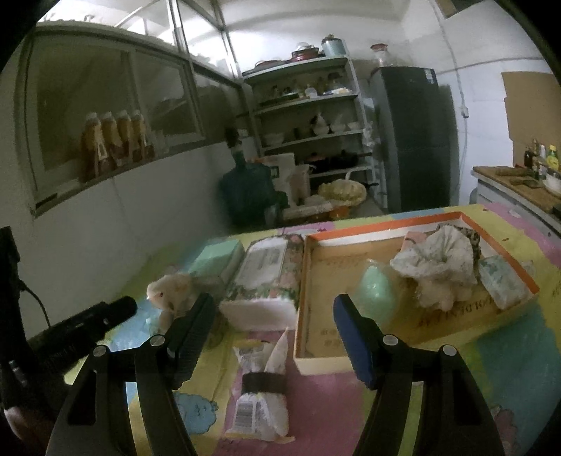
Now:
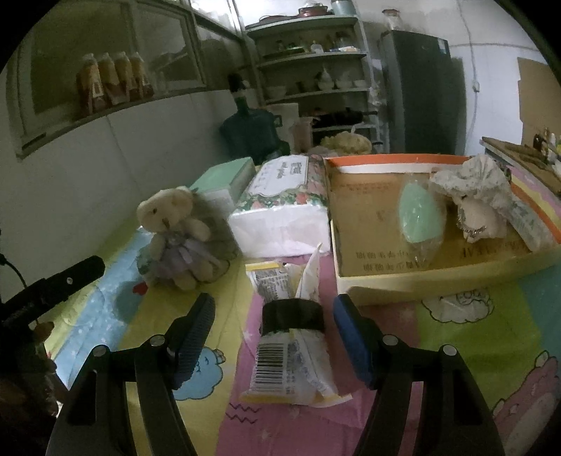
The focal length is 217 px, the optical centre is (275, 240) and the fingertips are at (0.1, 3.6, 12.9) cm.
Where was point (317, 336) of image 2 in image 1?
[278, 397]
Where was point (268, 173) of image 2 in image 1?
[251, 261]
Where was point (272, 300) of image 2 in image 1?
[248, 372]
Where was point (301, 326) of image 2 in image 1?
[266, 390]
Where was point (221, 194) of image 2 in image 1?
[214, 279]
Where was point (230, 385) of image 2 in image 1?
[221, 425]
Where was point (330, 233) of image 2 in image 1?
[297, 319]
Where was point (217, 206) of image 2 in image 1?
[211, 289]
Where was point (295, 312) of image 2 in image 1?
[263, 381]
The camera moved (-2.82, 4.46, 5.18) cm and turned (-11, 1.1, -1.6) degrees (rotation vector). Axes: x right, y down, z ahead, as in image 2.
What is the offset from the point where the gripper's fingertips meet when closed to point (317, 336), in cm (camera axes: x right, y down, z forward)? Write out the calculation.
In image 1: (278, 397)
Lens distortion: too large to triangulate
Depth: about 11.4 cm
Right of the camera: about 2.4 cm
Down from the camera: about 5.5 cm
Offset = (right, down, depth) - fingertips = (2.4, 5.5, 11.4) - (0.1, 3.6, 12.9) = (2.3, 1.9, -1.5) cm
Is that point where the fingertips would close? maybe
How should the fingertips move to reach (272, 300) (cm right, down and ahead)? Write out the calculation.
In image 1: (248, 372)
Lens distortion: too large to triangulate
Depth: about 12.9 cm
Right of the camera = (x - centre x) * depth / focal length = (272 - 275) * 12.9 / 217 = -0.2 cm
Down from the camera = (y - centre y) * depth / focal length = (300 - 240) * 12.9 / 217 = 3.6 cm
Offset = (right, down, depth) - fingertips = (-0.2, 3.6, 12.9) - (0.1, 3.6, 12.9) = (-0.3, 0.0, 0.0) cm
Is that point where the fingertips would close? yes
